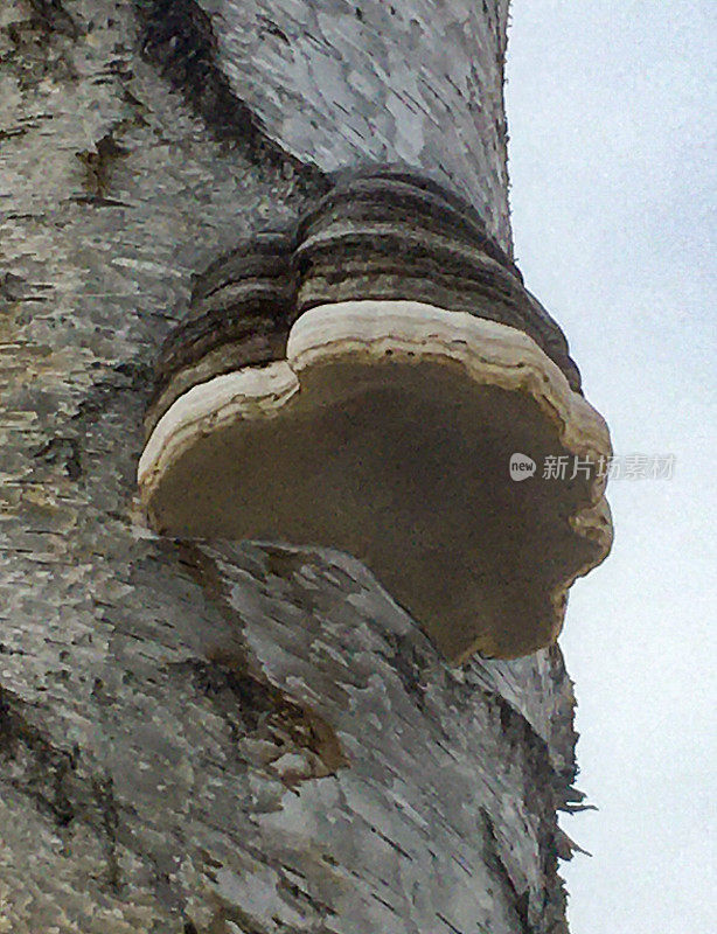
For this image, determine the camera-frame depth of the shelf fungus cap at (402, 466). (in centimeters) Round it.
83
